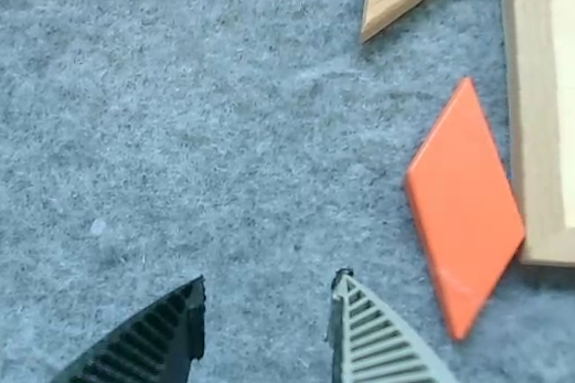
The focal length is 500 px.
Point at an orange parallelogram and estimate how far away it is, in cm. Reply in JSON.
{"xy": [462, 209], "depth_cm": 13.5}
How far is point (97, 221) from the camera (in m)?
0.162
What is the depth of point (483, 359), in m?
0.134
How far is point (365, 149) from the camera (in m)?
0.152
